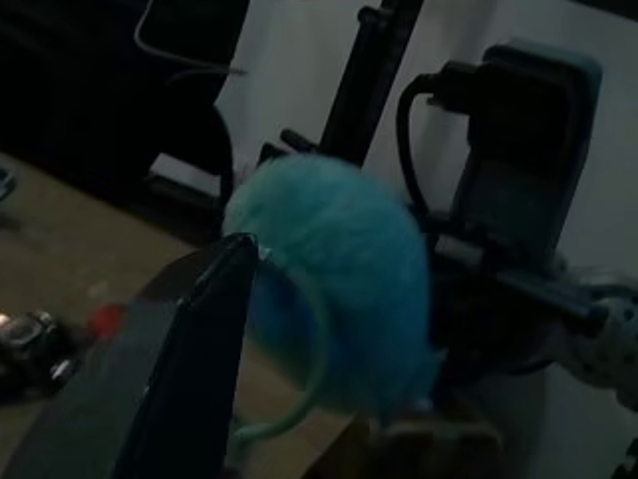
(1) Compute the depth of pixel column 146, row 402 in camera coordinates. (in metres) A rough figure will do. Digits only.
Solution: 0.07
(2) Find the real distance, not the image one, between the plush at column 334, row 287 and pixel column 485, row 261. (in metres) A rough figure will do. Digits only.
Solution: 0.13
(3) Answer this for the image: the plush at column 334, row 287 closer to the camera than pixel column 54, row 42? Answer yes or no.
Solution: yes
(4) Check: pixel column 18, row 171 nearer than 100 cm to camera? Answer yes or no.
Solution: yes
